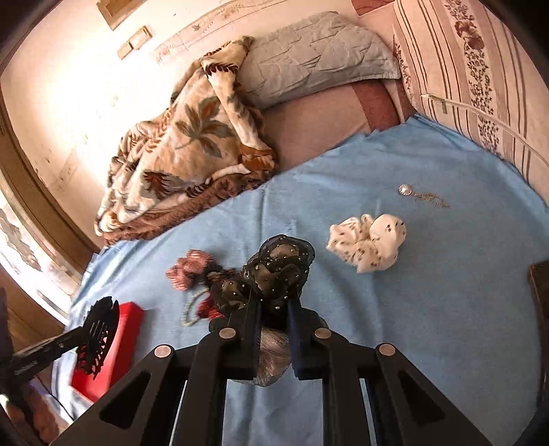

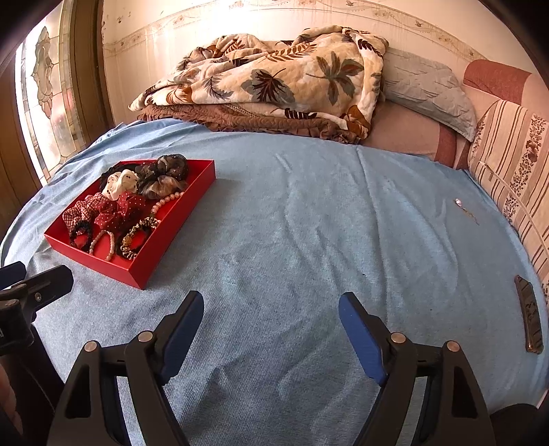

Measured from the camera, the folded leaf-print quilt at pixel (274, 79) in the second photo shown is 0.429 m away.
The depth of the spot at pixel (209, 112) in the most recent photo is 0.546 m.
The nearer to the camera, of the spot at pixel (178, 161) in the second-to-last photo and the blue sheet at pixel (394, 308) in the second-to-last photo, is the blue sheet at pixel (394, 308) in the second-to-last photo.
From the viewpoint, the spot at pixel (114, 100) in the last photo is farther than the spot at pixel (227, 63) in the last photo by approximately 0.308 m.
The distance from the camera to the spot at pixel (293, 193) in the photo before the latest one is 0.392 m.
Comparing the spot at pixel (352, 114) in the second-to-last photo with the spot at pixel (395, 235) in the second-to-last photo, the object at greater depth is the spot at pixel (352, 114) in the second-to-last photo.
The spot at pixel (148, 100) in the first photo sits 0.604 m from the camera.
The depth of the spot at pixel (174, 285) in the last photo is 0.195 m.
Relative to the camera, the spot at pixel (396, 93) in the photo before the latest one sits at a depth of 0.370 m.
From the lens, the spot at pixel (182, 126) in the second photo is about 0.537 m away.
